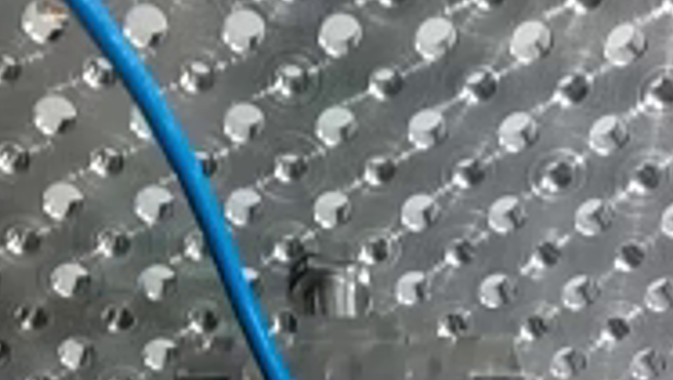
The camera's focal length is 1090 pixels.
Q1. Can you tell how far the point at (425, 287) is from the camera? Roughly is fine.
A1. 10 inches

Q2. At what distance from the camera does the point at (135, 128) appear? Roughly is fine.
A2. 9 inches

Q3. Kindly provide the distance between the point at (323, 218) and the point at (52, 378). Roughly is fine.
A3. 3 inches

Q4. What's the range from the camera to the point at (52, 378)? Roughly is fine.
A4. 10 inches

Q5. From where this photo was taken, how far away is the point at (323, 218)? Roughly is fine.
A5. 10 inches

